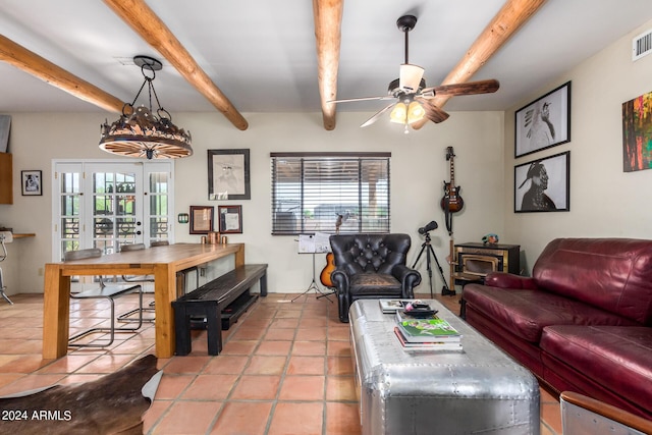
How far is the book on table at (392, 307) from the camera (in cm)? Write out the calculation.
Opposite edges: (379, 301), (409, 301)
True size ≈ 22.6 cm
Size in the image = 409 - 379 = 30 px
Focal length ≈ 290 px
Depth = focal length × true size / size in the image = 290 × 22.6 / 30 = 218.5 cm
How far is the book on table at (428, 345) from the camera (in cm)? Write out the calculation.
Opposite edges: (394, 332), (462, 350)
True size ≈ 36.0 cm
Size in the image = √((462 - 394)² + (350 - 332)²) = 70 px
Depth = focal length × true size / size in the image = 290 × 36.0 / 70 = 149.1 cm
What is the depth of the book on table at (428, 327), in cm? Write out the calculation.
Opposite edges: (397, 327), (460, 335)
True size ≈ 34.7 cm
Size in the image = √((460 - 397)² + (335 - 327)²) = 64 px
Depth = focal length × true size / size in the image = 290 × 34.7 / 64 = 157.2 cm
